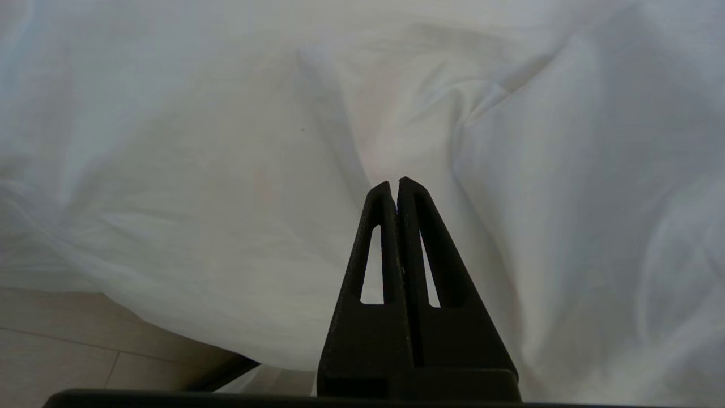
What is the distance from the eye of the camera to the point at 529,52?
0.632ft

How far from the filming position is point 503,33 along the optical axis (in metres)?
0.20
